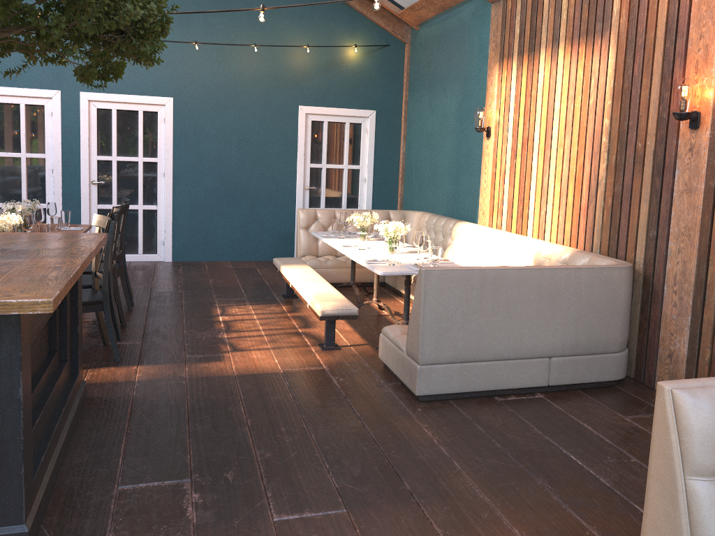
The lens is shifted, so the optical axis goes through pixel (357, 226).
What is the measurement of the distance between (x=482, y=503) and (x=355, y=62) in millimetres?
7084

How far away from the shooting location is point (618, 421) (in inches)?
147

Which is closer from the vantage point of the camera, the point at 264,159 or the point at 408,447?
the point at 408,447

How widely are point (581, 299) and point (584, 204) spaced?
1180mm

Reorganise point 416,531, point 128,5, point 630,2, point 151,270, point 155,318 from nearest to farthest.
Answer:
point 416,531
point 128,5
point 630,2
point 155,318
point 151,270

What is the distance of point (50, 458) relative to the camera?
9.08 feet

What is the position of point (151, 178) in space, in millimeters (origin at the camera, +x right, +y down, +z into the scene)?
(-2774, -646, 8306)

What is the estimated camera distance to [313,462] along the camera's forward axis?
121 inches

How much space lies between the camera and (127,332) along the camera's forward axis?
512 cm

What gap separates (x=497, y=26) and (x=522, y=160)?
1539 millimetres

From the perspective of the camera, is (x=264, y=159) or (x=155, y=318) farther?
(x=264, y=159)

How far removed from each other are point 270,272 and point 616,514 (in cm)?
575

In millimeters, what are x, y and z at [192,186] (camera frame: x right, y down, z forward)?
(-2249, -540, 8415)

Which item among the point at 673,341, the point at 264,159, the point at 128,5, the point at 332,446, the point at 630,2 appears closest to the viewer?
the point at 128,5

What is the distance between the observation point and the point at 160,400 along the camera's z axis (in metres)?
3.76

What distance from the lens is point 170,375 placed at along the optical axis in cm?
420

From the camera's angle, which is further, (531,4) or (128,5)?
(531,4)

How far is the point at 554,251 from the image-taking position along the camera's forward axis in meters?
5.09

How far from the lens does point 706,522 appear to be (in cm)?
179

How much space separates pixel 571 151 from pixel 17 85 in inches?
260

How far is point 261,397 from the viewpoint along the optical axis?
3875mm

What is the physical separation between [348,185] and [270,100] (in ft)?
5.41

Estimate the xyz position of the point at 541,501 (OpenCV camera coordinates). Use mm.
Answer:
(837, 1252, 2810)
